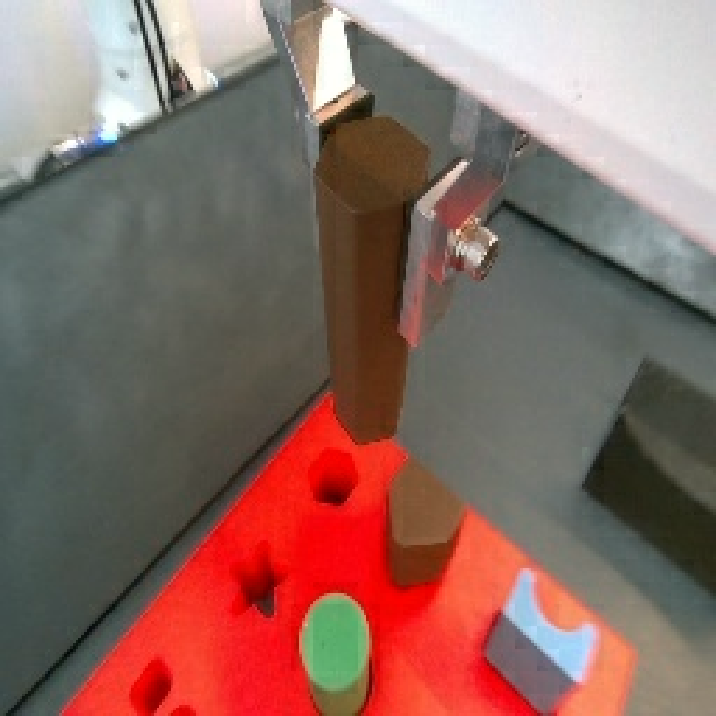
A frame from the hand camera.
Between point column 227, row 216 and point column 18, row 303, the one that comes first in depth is point column 18, row 303.
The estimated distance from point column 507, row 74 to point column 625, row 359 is 42.6 cm.
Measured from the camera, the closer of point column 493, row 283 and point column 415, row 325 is point column 415, row 325.
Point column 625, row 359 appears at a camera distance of 42.2 cm.
